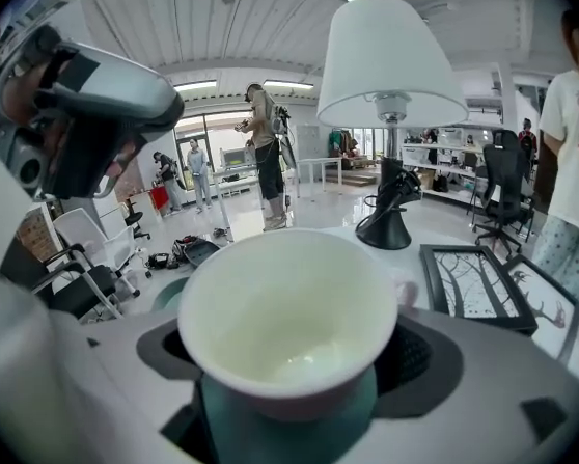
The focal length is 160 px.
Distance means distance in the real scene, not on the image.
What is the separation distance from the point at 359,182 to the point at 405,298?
4.103 m

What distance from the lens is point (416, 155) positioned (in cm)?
233.6

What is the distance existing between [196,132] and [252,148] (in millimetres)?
2982

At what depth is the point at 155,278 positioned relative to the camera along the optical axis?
1165 millimetres

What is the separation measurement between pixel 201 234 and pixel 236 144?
124.04 inches

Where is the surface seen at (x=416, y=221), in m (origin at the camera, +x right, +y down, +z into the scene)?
(1.646, -0.121, 1.716)

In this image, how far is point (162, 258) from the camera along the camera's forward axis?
130.4 cm

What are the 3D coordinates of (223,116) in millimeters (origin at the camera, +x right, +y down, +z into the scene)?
(-1821, -3198, 3531)

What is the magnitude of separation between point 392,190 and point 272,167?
5.294 feet

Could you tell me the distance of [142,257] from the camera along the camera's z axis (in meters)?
1.454

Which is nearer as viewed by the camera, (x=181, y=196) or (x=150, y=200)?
(x=150, y=200)

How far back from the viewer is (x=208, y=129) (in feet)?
11.522

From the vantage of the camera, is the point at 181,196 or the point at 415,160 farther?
the point at 181,196

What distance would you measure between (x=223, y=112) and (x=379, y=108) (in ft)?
16.431

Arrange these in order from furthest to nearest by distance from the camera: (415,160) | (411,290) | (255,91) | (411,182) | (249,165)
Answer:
(415,160), (249,165), (255,91), (411,182), (411,290)

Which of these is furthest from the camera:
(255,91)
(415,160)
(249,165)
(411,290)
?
(415,160)

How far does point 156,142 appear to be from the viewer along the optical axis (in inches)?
115.77

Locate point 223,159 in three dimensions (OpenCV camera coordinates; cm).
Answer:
(-80.8, -89.1, 172.2)

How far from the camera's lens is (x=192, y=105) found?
2.952 m

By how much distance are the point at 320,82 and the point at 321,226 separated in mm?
3753

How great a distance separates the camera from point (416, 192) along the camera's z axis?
0.649 ft

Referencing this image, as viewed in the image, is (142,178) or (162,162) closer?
(162,162)

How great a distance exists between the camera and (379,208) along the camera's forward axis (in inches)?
9.47
